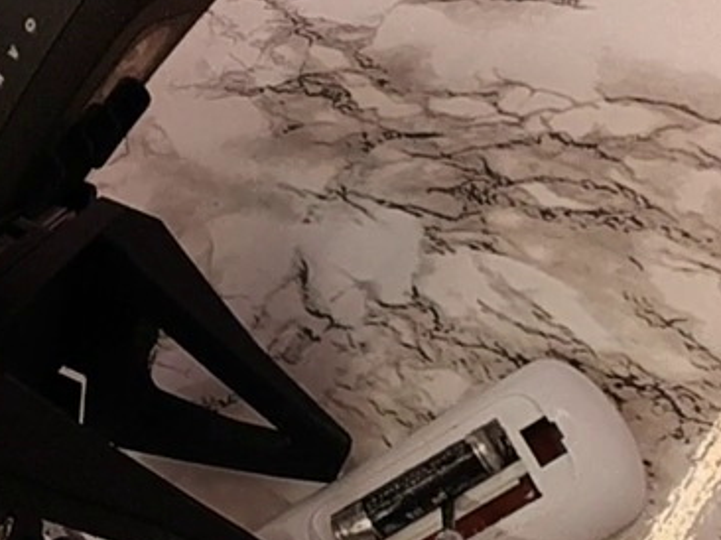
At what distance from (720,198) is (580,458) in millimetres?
88

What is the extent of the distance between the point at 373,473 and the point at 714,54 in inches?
6.60

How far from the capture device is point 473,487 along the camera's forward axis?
0.14 metres

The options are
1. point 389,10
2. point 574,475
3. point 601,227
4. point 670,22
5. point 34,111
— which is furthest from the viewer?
point 389,10

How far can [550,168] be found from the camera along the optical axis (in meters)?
0.20

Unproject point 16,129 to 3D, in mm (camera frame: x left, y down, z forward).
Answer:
(52, -22, 93)

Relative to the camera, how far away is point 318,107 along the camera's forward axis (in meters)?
0.24

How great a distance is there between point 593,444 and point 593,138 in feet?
0.33

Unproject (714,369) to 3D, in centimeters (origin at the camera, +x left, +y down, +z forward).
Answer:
(-8.7, 2.3, 15.0)

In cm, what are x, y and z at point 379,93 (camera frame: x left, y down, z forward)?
(-0.6, -6.3, 23.7)

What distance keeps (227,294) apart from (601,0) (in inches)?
6.52

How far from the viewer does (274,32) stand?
28.0 centimetres

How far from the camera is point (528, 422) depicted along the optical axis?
0.14m

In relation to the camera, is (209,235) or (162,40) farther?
(209,235)

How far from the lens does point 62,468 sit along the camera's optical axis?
0.345ft

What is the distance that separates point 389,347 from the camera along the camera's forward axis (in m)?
0.19

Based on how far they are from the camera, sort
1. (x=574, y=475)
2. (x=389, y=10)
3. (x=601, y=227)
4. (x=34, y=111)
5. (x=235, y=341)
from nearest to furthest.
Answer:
1. (x=34, y=111)
2. (x=574, y=475)
3. (x=235, y=341)
4. (x=601, y=227)
5. (x=389, y=10)

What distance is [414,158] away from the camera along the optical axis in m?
0.22

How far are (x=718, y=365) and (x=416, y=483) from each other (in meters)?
0.08

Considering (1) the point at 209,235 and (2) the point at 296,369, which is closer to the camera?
(2) the point at 296,369

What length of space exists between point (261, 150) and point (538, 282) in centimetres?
11.8

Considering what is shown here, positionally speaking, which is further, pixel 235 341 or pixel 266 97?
pixel 266 97

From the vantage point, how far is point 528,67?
0.22m
